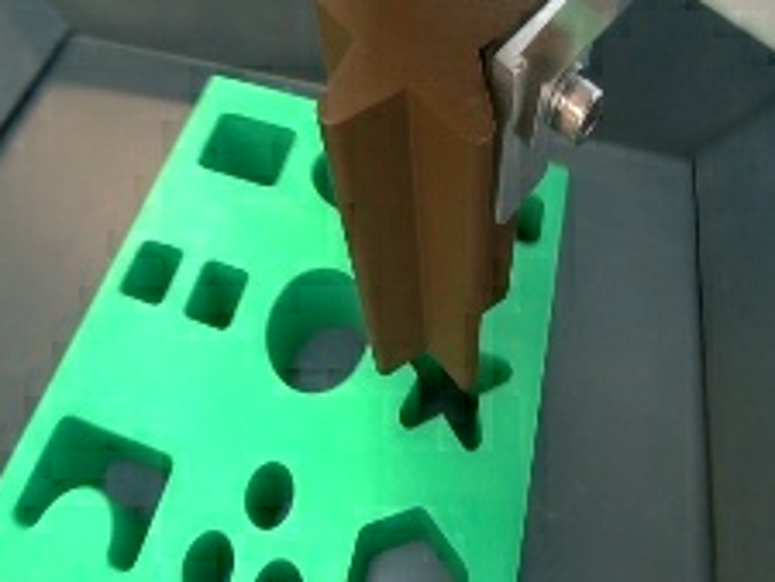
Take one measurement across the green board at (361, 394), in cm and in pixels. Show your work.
Actual span ≈ 22.9 cm
Edges: (66, 357), (534, 417)
Apparent span = sqrt((534 - 66)^2 + (417 - 357)^2) = 472 px
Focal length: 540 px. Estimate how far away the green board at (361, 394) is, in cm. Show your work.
Distance from the camera = focal length * actual span / apparent span = 540 * 22.9 / 472 = 26.2 cm
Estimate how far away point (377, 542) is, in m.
0.25
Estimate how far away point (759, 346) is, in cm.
28.7
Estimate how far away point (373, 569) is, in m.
0.26
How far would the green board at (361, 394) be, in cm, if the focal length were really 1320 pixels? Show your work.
Distance from the camera = focal length * actual span / apparent span = 1320 * 22.9 / 472 = 64.0 cm
